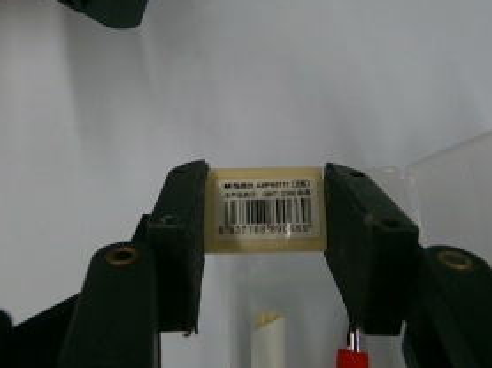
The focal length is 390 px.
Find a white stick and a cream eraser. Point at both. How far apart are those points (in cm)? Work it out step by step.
White stick: at (268, 342), depth ≈ 14.4 cm
Cream eraser: at (264, 209), depth ≈ 8.8 cm
Gap in the image plane ≈ 5.7 cm
Depth gap = 14.4 - 8.8 = 5.6 cm
Distance = √(gap in the image plane² + depth gap²) = √(5.7² + 5.6²) = 8.0 cm
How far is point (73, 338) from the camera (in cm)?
4.8
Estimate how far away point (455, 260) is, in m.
0.063
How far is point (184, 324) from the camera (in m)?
0.072
